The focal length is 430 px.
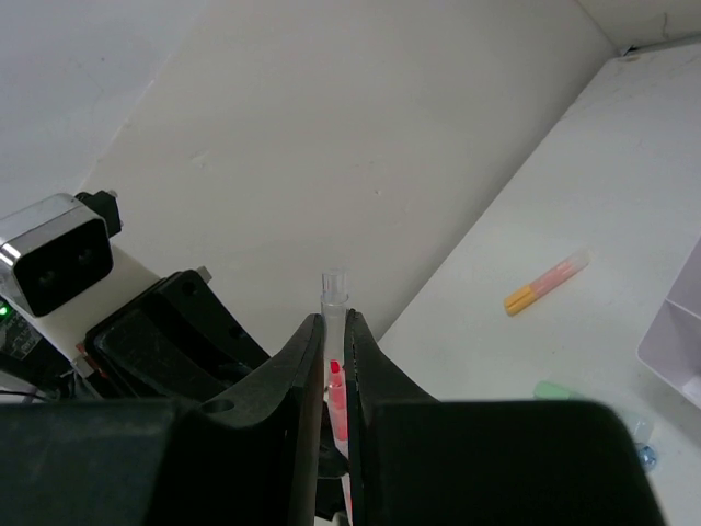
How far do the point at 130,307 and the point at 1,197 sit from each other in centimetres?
62.1

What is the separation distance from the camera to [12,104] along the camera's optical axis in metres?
0.612

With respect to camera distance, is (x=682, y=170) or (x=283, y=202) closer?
(x=682, y=170)

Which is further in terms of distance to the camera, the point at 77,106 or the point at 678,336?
the point at 77,106

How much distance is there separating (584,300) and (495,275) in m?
0.164

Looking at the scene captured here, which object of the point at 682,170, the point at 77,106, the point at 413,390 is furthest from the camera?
the point at 77,106

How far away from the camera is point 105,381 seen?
0.661 ft

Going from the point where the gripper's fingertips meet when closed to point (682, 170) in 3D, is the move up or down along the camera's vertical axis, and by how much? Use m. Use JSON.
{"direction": "up", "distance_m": 0.127}

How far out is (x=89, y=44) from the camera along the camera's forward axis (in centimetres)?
60.9

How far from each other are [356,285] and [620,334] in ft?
1.471

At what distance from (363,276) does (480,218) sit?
234 mm

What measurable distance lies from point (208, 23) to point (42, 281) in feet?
1.888

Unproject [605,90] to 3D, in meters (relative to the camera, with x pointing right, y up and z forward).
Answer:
(0.405, 0.281, 0.685)

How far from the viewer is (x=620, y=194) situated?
0.537 metres

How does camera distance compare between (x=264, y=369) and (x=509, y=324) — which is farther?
(x=509, y=324)

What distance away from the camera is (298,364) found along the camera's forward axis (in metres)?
0.095

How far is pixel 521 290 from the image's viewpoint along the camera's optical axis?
560 millimetres

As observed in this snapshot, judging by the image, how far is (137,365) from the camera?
0.189 metres

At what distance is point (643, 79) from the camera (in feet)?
2.051

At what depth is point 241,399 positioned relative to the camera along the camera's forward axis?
7.6cm

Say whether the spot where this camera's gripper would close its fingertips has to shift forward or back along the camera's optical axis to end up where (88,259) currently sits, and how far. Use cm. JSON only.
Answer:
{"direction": "forward", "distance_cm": 4.6}

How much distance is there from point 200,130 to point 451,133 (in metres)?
0.414

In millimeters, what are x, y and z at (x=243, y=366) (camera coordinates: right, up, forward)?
(-52, -48, 207)

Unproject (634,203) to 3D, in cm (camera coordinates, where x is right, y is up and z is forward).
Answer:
(33.7, 7.5, 51.1)

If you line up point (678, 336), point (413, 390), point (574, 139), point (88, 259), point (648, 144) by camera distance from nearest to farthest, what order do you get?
point (413, 390), point (88, 259), point (678, 336), point (648, 144), point (574, 139)

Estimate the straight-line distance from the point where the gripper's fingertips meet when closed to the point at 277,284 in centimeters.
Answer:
62.7

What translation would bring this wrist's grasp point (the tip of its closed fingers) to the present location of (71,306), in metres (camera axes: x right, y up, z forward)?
(-0.123, 0.001, 0.047)
